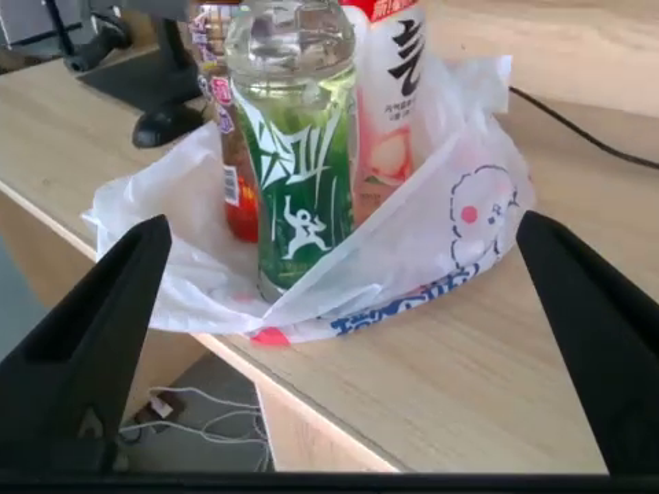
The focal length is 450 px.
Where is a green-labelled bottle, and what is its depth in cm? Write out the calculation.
Location: (288, 165)
Endpoints: (247, 150), (352, 146)
Size in the image = √((352 − 247)² + (150 − 146)²) = 105 px
True size ≈ 5.8 cm
Depth = focal length × true size / size in the image = 450 × 5.8 / 105 = 24.9 cm
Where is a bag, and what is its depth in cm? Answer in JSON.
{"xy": [467, 233], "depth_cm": 28.8}
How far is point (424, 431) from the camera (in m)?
0.244
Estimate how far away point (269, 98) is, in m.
0.214
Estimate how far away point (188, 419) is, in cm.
124.1
